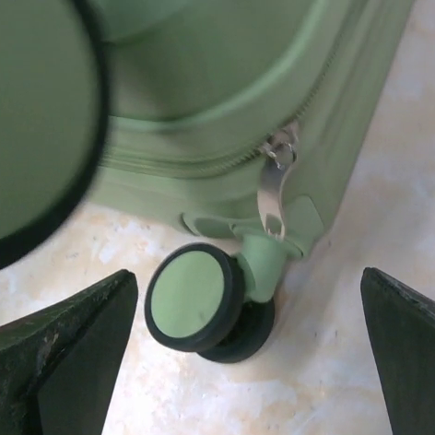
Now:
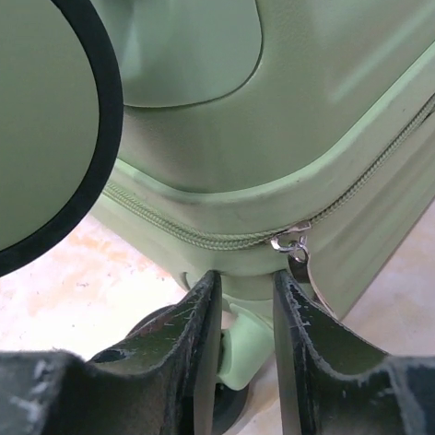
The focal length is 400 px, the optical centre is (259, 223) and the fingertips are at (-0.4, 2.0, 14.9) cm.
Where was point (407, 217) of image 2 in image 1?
[364, 102]
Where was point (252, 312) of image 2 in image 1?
[258, 229]
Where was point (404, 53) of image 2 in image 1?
out of view
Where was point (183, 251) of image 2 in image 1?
[178, 188]
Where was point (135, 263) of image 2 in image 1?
[117, 220]
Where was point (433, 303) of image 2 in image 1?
[403, 176]
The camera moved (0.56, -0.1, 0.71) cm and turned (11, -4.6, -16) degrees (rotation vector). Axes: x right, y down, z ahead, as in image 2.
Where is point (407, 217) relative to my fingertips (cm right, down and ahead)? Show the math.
Same point in image 1: (364, 102)
Lens distortion: small
With the camera's turn undone = (364, 102) rotated by (-11, 4.6, 16) degrees = (414, 217)
Shift in x = 414 - 407 = 7 px, too small to triangulate
Depth ~ 23.6 cm
Right of the camera = (x - centre x) * depth / focal length = (407 - 259) * 23.6 / 400 = 8.7 cm
Down from the camera = (y - centre y) * depth / focal length = (217 - 223) * 23.6 / 400 = -0.4 cm
Offset = (right, down, depth) - fingertips = (8.7, -0.4, 23.6) - (-0.4, 2.0, 14.9) = (9.1, -2.4, 8.7) cm
Between the fingers? no
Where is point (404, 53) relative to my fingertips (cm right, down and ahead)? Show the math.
Same point in image 1: out of view, so can't triangulate
Depth ~ 13.0 cm
Right of the camera = (x - centre x) * depth / focal length = (404 - 259) * 13.0 / 400 = 4.7 cm
Down from the camera = (y - centre y) * depth / focal length = (53 - 223) * 13.0 / 400 = -5.5 cm
Offset = (right, down, depth) - fingertips = (4.7, -5.5, 13.0) - (-0.4, 2.0, 14.9) = (5.1, -7.5, -1.9) cm
Between the fingers? no
